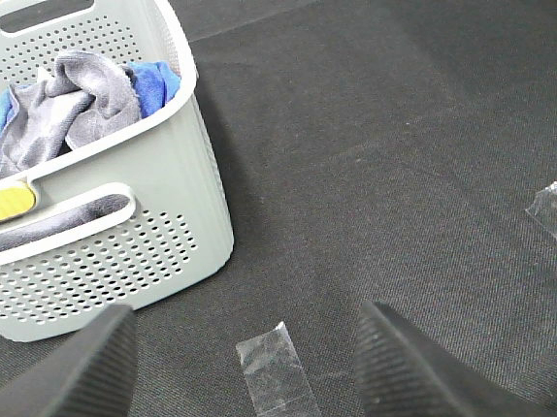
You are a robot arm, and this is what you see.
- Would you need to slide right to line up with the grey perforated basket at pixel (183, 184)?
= Nope
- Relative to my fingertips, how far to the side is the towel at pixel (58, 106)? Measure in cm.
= left by 17.9
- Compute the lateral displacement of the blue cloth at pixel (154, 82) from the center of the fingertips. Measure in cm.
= left by 9.1
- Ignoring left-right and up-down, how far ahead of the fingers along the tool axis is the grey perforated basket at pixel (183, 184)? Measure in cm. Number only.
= 23.3
